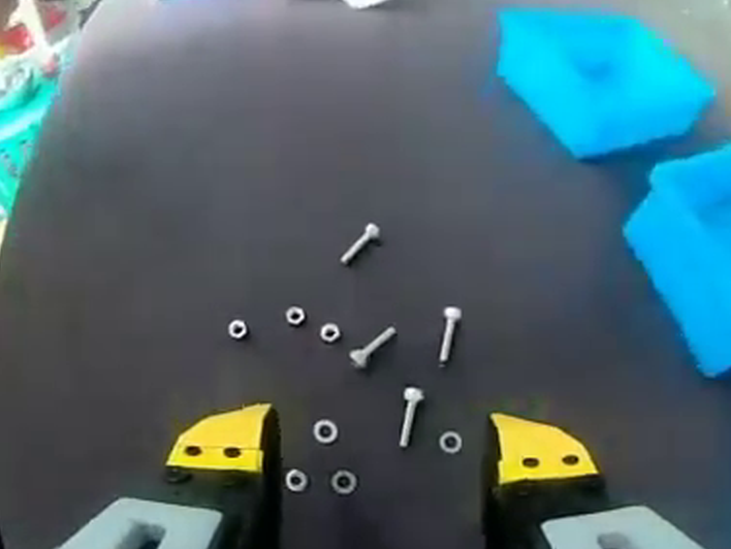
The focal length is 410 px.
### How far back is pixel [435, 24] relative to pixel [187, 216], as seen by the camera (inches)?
4.3 inches

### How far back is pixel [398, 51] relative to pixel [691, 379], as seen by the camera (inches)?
4.9 inches

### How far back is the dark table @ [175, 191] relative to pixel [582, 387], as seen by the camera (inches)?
1.9 inches

